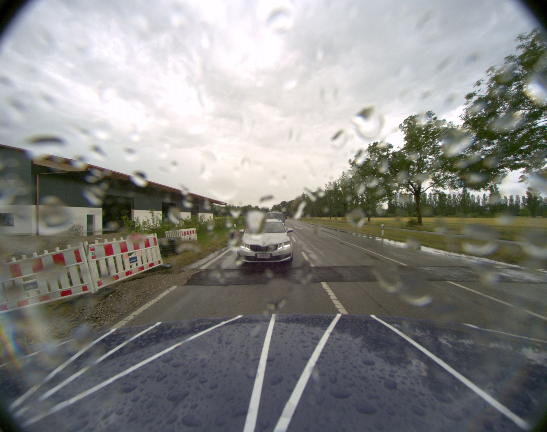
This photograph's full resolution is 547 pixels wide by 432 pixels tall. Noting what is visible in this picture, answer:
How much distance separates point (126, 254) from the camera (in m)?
4.79

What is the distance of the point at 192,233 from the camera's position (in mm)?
12396

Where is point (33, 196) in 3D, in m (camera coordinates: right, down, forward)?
(-23.53, -2.10, 18.70)

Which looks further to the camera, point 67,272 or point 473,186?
point 473,186

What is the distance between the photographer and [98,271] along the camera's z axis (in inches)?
252

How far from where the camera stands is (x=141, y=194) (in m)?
33.9

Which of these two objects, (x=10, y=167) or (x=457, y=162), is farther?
(x=10, y=167)

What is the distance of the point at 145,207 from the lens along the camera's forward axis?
34.9 metres

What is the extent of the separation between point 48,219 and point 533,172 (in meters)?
42.3

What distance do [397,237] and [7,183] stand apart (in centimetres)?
3630

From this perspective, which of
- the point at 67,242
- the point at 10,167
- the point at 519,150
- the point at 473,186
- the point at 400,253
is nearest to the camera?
the point at 400,253

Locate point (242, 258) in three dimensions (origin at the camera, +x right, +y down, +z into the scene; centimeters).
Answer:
(-94, 116, 555)

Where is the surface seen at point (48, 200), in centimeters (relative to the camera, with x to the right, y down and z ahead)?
(-2355, -180, 2000)

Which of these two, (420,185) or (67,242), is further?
(420,185)

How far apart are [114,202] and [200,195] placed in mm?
27630

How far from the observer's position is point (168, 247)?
30.4 ft

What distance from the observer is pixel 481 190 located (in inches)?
585

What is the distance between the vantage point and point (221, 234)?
21.1 m

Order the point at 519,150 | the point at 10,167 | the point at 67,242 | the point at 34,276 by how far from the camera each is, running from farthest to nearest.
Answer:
the point at 10,167
the point at 519,150
the point at 67,242
the point at 34,276

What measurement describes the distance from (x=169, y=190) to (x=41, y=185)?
20409mm

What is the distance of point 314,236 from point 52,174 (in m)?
26.1

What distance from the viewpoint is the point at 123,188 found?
3001cm

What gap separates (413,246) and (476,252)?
2381 millimetres
